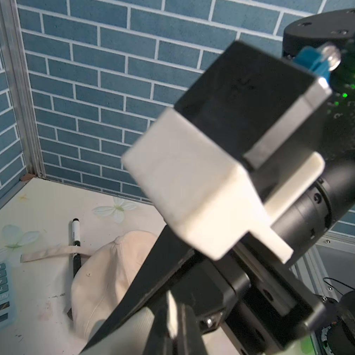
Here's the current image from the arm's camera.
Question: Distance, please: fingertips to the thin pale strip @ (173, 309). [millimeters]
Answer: roughly 10 mm

